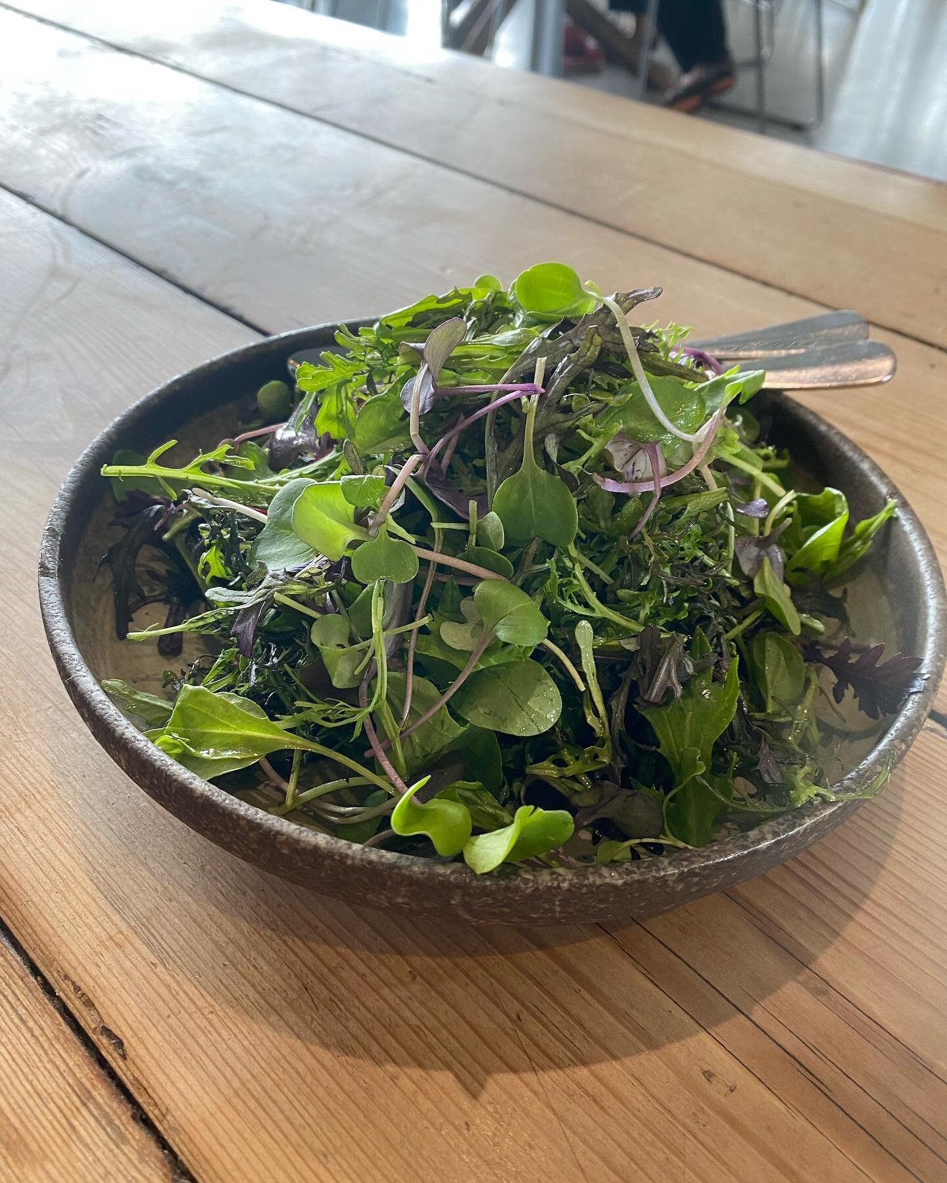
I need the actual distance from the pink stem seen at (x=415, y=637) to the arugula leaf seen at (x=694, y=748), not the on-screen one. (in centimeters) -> 6.5 centimeters
